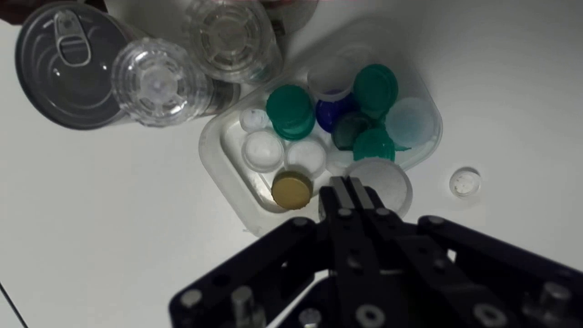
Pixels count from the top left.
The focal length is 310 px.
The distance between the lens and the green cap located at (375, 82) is 27.1 cm.
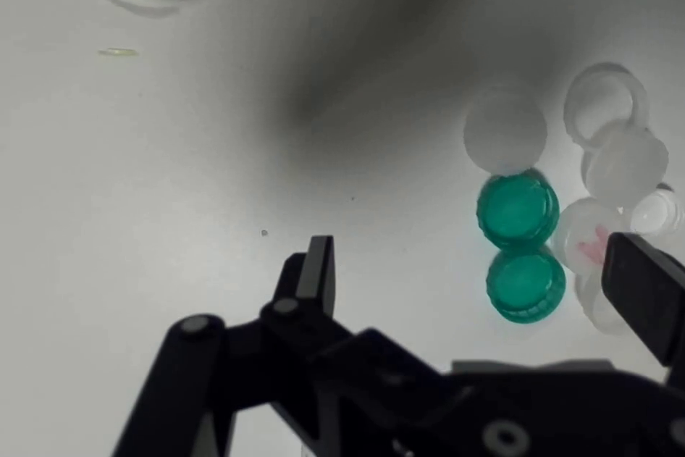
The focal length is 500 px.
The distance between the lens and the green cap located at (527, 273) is 25.9 cm.
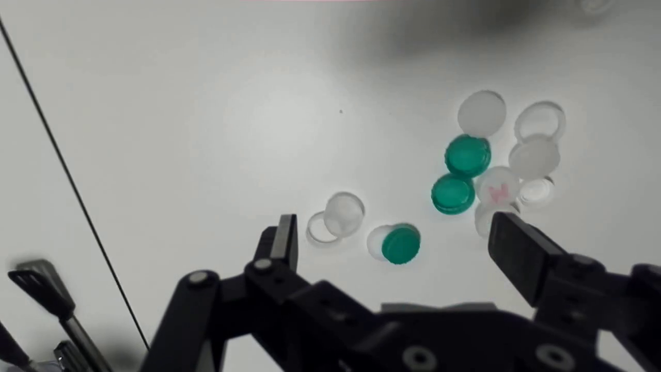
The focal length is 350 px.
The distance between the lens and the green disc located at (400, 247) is 36.7 cm.
